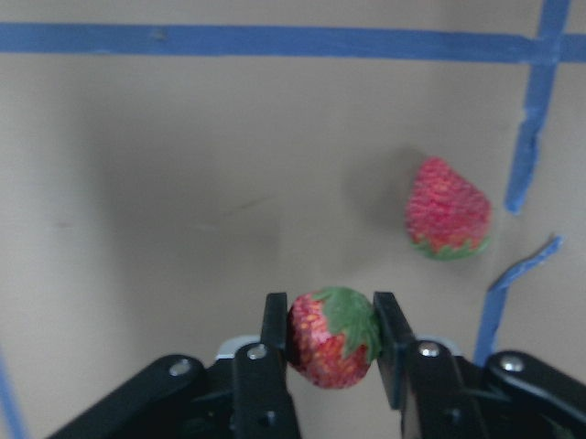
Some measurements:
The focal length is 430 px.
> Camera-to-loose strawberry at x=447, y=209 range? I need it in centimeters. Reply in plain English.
15.2 centimetres, roughly.
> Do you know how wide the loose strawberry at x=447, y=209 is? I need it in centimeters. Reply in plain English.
It measures about 2.9 centimetres.
